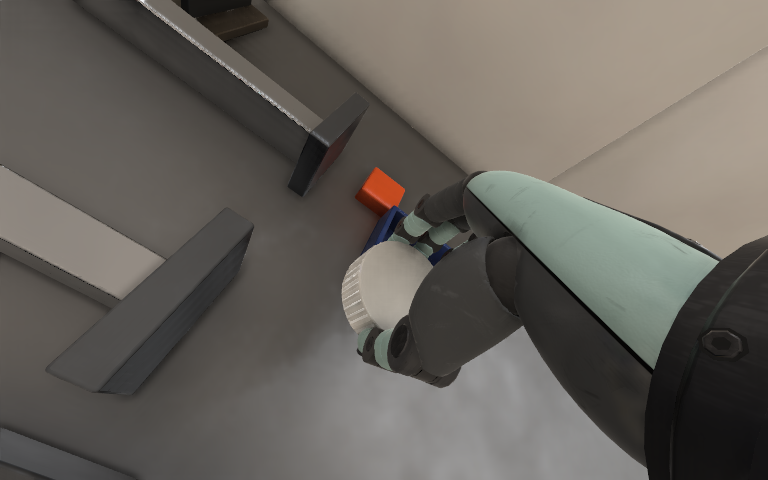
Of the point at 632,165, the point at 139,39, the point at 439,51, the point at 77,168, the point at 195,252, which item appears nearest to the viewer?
the point at 195,252

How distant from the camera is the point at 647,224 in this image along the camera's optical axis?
0.07 m

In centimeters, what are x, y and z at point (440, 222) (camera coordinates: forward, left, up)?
(16.4, -3.4, 1.1)

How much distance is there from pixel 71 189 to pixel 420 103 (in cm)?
42.2

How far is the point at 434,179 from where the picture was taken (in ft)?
1.45

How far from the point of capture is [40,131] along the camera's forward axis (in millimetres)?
199

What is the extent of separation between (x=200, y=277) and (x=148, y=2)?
0.27 meters

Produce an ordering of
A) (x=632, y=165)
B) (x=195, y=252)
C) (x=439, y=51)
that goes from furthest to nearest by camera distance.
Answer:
(x=632, y=165) > (x=439, y=51) > (x=195, y=252)

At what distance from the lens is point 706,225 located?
0.48 m

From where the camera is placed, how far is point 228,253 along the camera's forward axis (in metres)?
0.15

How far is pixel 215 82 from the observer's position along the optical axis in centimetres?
26.6

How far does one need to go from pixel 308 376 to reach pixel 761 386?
0.773ft

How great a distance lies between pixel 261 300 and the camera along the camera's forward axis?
22.6 cm

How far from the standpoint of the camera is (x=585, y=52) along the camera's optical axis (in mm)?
337

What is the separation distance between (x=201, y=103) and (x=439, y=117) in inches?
13.14

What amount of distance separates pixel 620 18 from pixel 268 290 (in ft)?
1.56

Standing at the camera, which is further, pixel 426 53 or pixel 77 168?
pixel 426 53

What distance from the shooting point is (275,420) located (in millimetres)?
196

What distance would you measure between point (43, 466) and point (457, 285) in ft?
0.63

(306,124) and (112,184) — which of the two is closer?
(112,184)

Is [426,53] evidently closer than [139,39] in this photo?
No

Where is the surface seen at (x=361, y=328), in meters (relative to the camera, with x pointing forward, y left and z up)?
(0.159, 0.013, -0.052)

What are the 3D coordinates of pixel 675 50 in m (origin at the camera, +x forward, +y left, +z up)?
(0.311, -0.334, 0.217)
